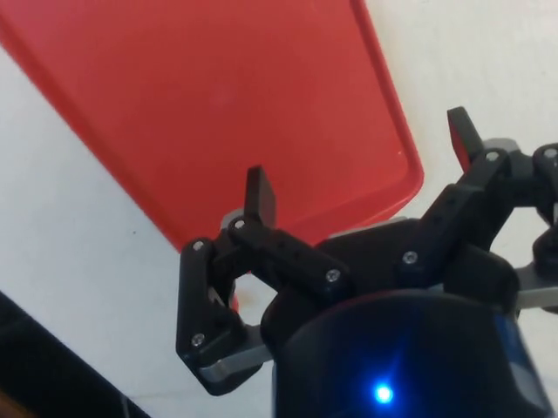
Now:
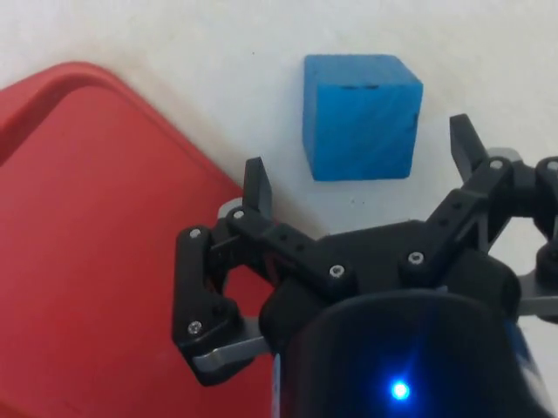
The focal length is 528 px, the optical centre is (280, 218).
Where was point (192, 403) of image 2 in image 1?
[223, 152]
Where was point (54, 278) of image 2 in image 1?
out of view
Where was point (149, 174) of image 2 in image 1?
out of view
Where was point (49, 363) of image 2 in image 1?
[123, 75]
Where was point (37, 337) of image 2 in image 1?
[123, 46]
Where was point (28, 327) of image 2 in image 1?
[119, 34]
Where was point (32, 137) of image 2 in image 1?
out of view
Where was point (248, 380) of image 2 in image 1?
[274, 144]
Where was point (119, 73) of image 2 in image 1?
out of view
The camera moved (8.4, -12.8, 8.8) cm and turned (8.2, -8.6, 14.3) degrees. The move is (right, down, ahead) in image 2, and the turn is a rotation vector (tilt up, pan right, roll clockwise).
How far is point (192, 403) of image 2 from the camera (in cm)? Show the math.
Match in image 1: (223, 152)
Lens distortion: small
With the camera's turn undone = (223, 152) rotated by (-8.2, 8.6, -14.3) degrees = (297, 234)
Parallax in y = 234 - 403 = -169 px
Pixels from centre = 234 - 218 = 16 px
Depth = (focal length * move down - pixels from centre * move ahead) / parallax = (528 * (-12.8) - 16 * 8.8) / (-169) = (-6758.4 - 140.8) / (-169) = -6899.2 / (-169) = 40.8 cm
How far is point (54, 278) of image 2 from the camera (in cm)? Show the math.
Match in image 1: out of view, so can't triangulate
Estimated depth ~ 33.9 cm
